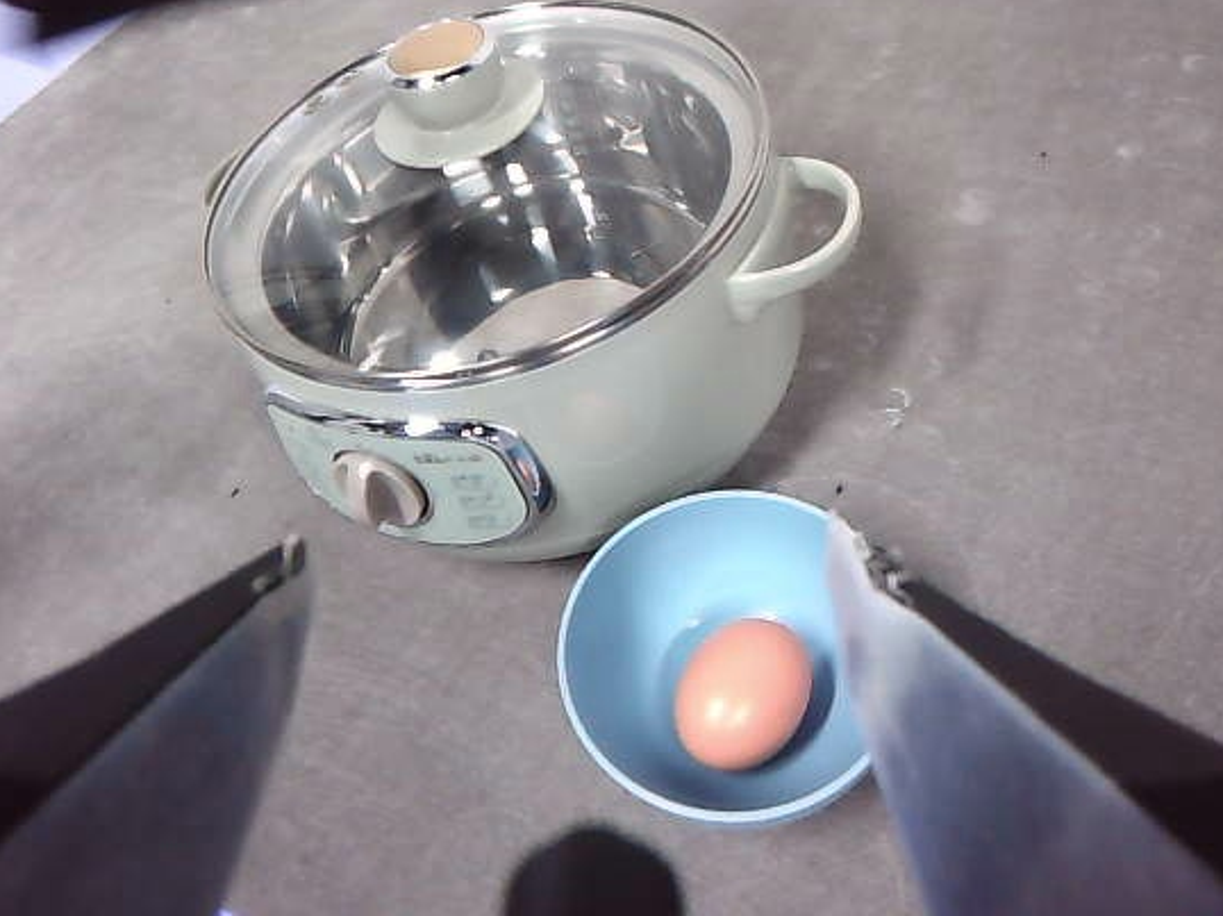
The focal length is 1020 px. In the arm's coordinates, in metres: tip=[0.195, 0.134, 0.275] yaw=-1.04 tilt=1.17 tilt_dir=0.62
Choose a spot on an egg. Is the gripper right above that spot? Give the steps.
Egg: pixel (742, 689)
Where the gripper would land: below the picture
Error right in the picture ≈ 0.015 m
Error up in the picture ≈ 0.097 m
Picture right, in the arm's axes = (cos(yaw), sin(yaw)) = (cos(-1.04), sin(-1.04)) = (0.506, -0.862)
Picture up, in the arm's axes = (-sin(yaw), cos(yaw)) = (0.862, 0.506)
Move = error right × picture right + error up × picture up = 0.015 × (0.506, -0.862) + 0.097 × (0.862, 0.506) = (0.091, 0.036) m
Target = tip + move = (0.195, 0.134) + (0.091, 0.036) = (0.286, 0.170) m
Length of the move = √(0.091² + 0.036²) = 0.098 m
Lined up (within 0.02 m)? 0.098 ≥ 0.02, so no
